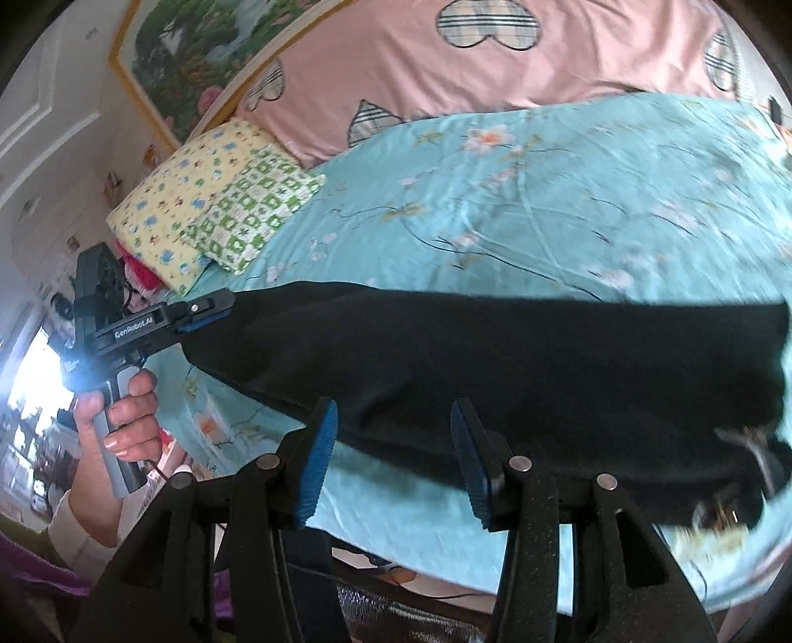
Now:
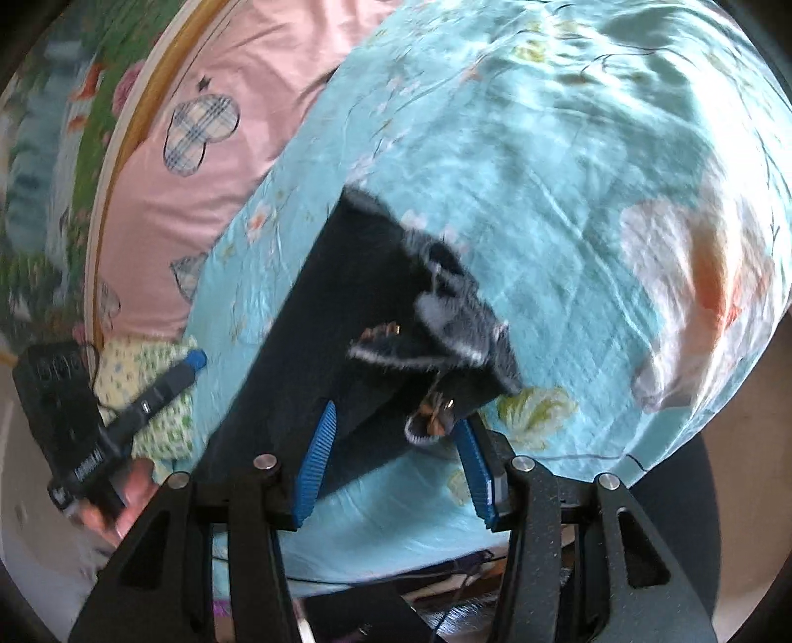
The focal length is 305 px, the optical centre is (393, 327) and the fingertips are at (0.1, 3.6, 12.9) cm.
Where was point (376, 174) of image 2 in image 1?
[701, 244]
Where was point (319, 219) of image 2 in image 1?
[608, 210]
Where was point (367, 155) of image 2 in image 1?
[685, 210]
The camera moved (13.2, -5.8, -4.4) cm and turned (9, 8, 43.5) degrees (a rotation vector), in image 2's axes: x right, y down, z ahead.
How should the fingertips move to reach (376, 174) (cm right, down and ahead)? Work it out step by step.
In image 1: (701, 244)
Lens distortion: too large to triangulate
Depth by eye: about 22.9 cm
Right of the camera: about -1.4 cm
Down from the camera: about -12.6 cm
Offset = (right, down, depth) - fingertips = (-1.4, -12.6, 22.9) - (0.1, 3.6, 12.9) = (-1.5, -16.2, 10.0) cm
Between the fingers? no
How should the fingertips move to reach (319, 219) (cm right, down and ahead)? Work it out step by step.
In image 1: (608, 210)
Lens distortion: too large to triangulate
Depth by eye: about 30.5 cm
Right of the camera: about -8.0 cm
Down from the camera: about -11.6 cm
Offset = (right, down, depth) - fingertips = (-8.0, -11.6, 30.5) - (0.1, 3.6, 12.9) = (-8.1, -15.2, 17.6) cm
Between the fingers? no
